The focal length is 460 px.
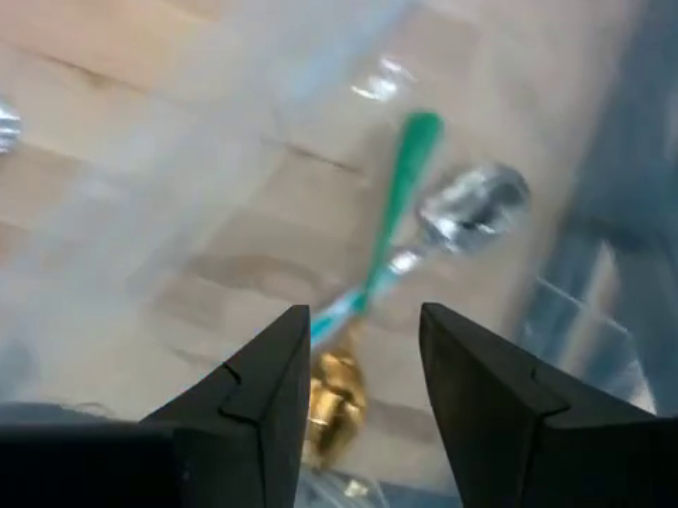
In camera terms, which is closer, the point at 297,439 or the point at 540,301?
the point at 297,439

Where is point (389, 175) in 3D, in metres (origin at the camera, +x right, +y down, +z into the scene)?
(0.028, -0.044, 0.261)

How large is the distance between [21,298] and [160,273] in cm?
7.9

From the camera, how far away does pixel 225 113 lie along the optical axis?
247 millimetres

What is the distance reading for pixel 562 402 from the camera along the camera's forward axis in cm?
6.4

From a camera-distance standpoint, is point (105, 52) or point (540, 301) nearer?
point (105, 52)

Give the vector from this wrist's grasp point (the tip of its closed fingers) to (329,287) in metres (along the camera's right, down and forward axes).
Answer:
(-0.014, 0.001, 0.160)

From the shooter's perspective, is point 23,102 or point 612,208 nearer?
point 23,102

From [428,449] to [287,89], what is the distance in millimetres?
236

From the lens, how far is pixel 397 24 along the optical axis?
0.252m

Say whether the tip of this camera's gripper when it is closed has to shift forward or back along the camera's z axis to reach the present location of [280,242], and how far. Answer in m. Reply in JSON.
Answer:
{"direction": "forward", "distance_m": 0.152}

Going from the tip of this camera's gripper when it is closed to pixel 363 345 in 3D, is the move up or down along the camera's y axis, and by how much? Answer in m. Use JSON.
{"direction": "down", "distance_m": 0.036}

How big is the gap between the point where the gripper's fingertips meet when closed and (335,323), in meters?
0.166

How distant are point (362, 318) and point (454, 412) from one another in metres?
0.181

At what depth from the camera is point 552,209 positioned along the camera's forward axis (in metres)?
0.275

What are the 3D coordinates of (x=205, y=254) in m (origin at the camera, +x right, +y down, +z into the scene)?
(-0.076, 0.000, 0.259)

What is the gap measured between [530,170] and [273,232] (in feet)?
0.505

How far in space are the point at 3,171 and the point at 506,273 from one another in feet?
0.946

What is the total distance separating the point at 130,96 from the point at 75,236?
82 millimetres

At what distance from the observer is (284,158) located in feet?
0.834

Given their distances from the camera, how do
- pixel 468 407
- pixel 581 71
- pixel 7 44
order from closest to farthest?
1. pixel 468 407
2. pixel 7 44
3. pixel 581 71

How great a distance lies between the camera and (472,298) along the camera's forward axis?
0.279 m

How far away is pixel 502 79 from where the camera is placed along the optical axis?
10.34 inches

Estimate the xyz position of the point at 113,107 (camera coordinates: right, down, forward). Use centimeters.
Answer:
(-12.0, -7.8, 24.1)

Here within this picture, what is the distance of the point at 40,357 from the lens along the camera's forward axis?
261mm

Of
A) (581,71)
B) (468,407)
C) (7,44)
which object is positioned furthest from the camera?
(581,71)

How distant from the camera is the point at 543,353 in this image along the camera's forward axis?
290 mm
